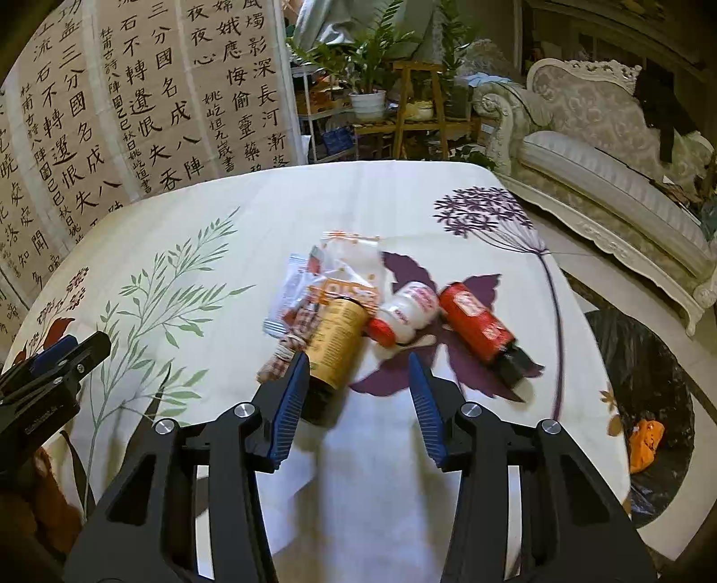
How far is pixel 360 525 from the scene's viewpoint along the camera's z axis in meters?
0.094

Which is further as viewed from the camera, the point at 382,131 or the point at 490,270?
the point at 382,131

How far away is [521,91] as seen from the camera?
3.510 ft

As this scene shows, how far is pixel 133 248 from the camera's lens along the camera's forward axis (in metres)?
0.276

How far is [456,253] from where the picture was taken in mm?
214

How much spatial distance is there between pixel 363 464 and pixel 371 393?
4.0 centimetres

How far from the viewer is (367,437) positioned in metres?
0.125

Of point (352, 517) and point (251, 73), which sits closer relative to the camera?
point (352, 517)

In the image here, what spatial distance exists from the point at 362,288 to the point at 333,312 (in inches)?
1.25

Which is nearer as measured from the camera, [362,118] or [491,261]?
[491,261]

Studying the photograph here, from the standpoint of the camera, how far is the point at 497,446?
0.059 meters

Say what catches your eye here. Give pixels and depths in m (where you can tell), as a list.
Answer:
- black bin bag (637, 354)
- yellow bottle (336, 341): 0.142 m

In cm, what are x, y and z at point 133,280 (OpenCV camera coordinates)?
(-24.8, -1.0, 22.9)

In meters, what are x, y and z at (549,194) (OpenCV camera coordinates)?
(1.008, -0.507, 1.152)

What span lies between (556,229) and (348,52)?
1387 millimetres

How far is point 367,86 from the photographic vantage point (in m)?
0.952

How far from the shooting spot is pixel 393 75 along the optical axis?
97.6 cm

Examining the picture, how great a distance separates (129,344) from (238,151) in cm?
87.1
